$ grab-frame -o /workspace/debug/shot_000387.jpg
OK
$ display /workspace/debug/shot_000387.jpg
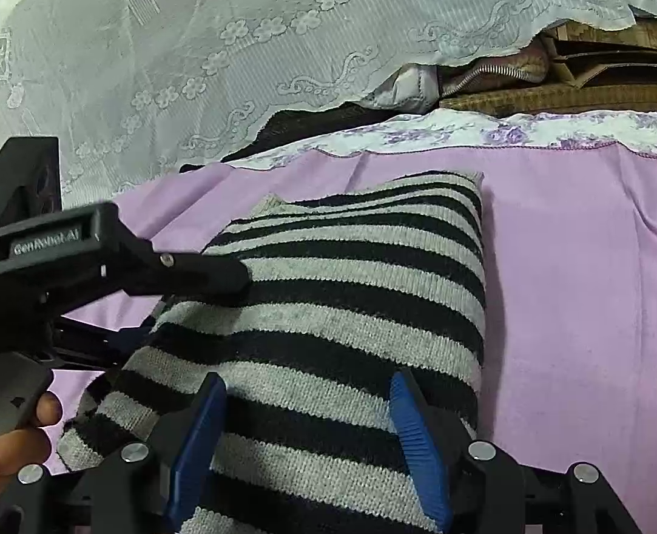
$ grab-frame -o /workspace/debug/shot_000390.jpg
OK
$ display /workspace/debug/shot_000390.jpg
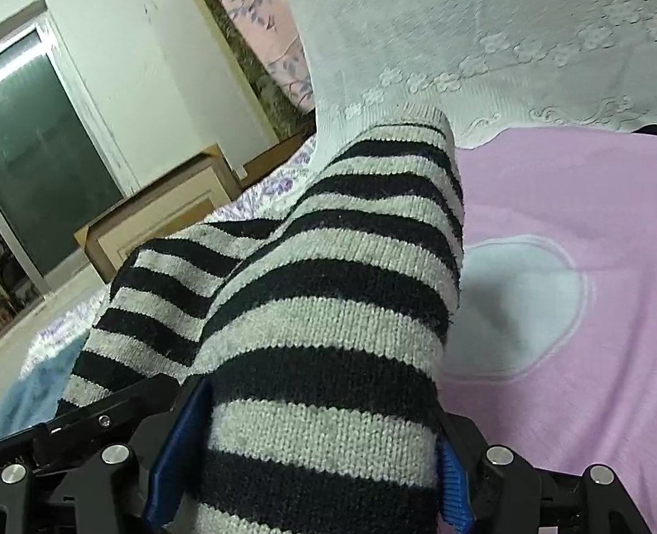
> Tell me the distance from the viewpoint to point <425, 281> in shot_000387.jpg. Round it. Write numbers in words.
six inches
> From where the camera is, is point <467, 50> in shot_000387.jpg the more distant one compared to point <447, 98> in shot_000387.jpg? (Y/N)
N
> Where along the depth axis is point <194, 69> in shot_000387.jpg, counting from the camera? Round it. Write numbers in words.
twenty-two inches
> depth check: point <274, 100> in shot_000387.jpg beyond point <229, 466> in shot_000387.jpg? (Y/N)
Y
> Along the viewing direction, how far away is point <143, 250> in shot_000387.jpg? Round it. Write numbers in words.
five inches
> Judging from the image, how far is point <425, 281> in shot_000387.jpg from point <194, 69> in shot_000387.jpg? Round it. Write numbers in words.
twenty-three inches
